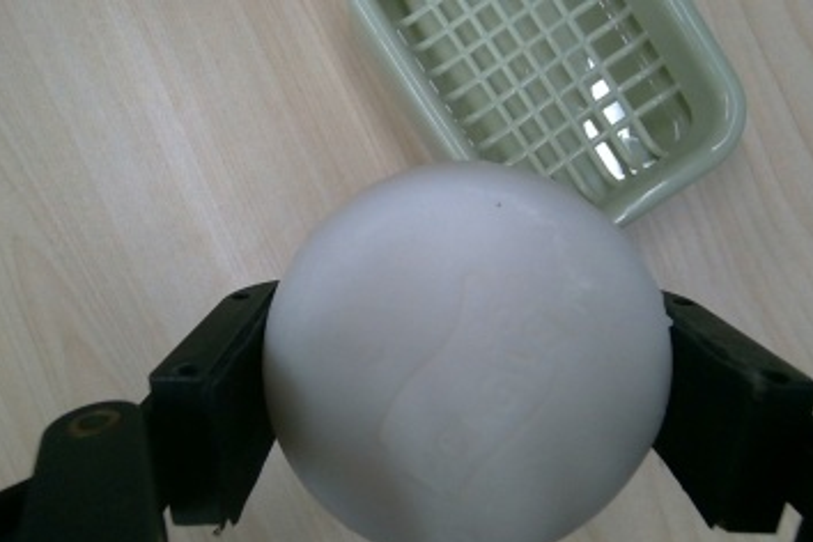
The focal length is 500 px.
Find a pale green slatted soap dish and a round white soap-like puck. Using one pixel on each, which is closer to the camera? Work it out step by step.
Pale green slatted soap dish: at (582, 90), depth: about 17.0 cm
Round white soap-like puck: at (469, 345), depth: about 6.7 cm
Depths: 6.7 < 17.0
Closer to the camera: round white soap-like puck
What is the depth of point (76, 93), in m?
0.189
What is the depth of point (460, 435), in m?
0.068
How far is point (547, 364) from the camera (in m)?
0.068
